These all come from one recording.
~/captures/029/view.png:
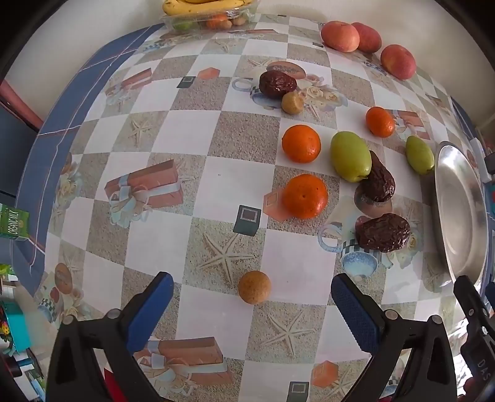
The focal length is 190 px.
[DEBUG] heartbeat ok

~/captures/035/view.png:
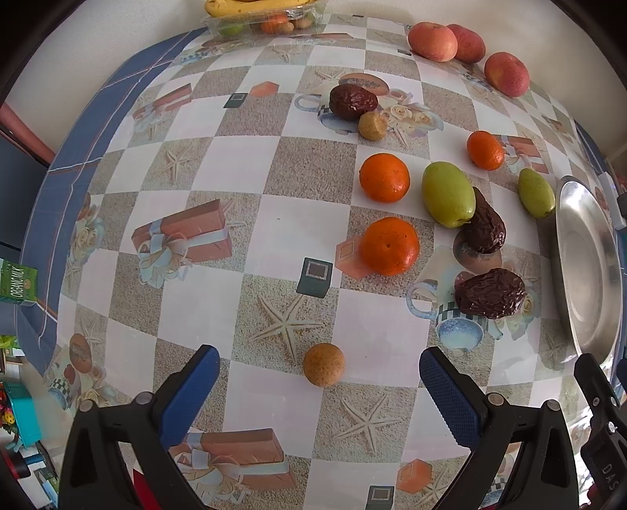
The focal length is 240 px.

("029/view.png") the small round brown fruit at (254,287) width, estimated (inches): 1.0
